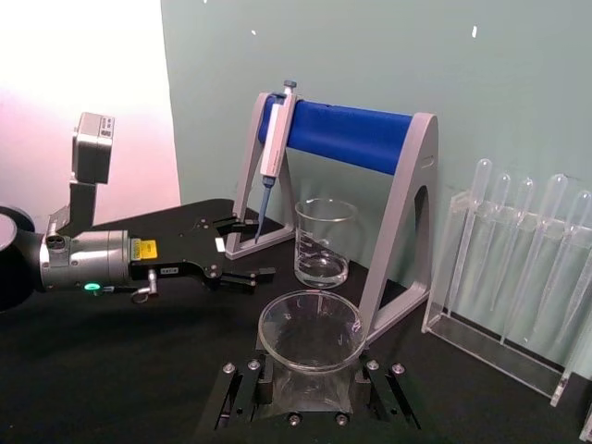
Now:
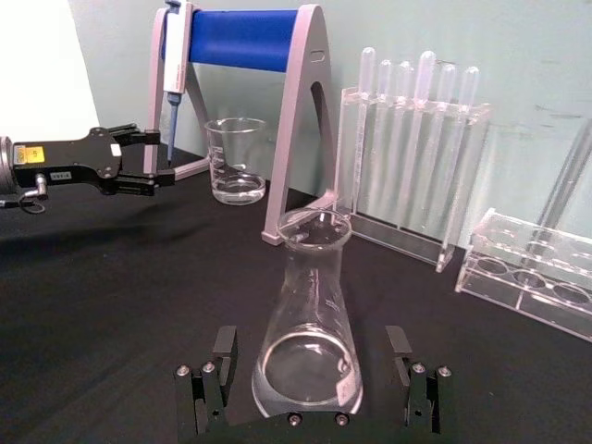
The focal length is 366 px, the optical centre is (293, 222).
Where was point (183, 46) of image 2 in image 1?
[284, 134]
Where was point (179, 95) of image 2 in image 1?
[274, 178]
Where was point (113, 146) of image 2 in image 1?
[217, 241]
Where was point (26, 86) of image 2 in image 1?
[121, 141]
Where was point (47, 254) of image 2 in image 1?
[139, 333]
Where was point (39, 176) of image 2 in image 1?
[151, 272]
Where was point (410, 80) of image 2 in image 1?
[532, 198]
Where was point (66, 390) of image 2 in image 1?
out of view
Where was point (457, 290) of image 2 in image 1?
[582, 438]
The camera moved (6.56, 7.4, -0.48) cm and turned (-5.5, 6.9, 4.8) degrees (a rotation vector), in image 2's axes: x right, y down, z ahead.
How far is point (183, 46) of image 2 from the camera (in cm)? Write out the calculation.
Match in image 1: (284, 134)
Lens distortion: small
Corrected for the turn = (284, 134) rotated by (5.5, -6.9, -4.8) degrees = (229, 98)
Shift in y = 98 − 46 = 52 px
Pixels from centre = 98 − 222 = -124 px
Depth = (focal length × move down − pixels from centre × move ahead) / shift = (366 × 7.4 − (-124) × (-0.48)) / 52 = (2708.4 − 59.52) / 52 = 2648.88 / 52 = 50.9 cm
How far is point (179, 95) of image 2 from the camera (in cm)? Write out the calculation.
Match in image 1: (274, 178)
Lens distortion: small
Corrected for the turn = (274, 178) rotated by (5.5, -6.9, -4.8) degrees = (223, 145)
Shift in y = 145 − 95 = 50 px
Pixels from centre = 145 − 222 = -77 px
Depth = (focal length × move down − pixels from centre × move ahead) / shift = (366 × 7.4 − (-77) × (-0.48)) / 50 = (2708.4 − 36.96) / 50 = 2671.44 / 50 = 53.4 cm
